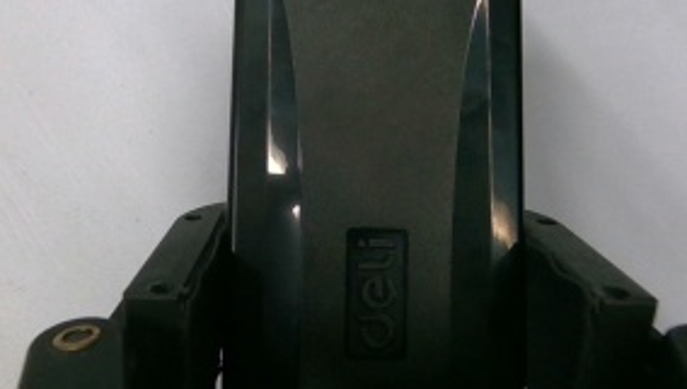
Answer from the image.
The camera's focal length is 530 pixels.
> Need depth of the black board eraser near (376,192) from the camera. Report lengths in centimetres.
7.9 cm.
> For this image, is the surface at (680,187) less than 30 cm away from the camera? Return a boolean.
True
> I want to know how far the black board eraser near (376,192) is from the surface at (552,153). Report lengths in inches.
2.9 in.
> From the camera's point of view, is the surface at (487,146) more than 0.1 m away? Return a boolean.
False
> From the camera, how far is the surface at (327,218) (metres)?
0.078 m.
